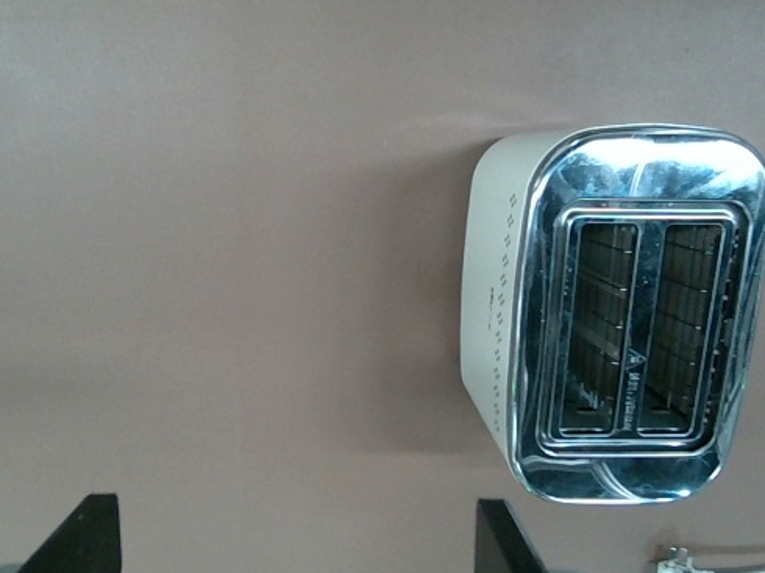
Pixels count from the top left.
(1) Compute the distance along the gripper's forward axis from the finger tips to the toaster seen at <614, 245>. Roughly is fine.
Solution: Something like 23 centimetres.
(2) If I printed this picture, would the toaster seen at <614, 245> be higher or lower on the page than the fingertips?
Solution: In the picture, the toaster seen at <614, 245> appears higher than the fingertips.
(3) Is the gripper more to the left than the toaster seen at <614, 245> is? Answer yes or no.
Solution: Yes
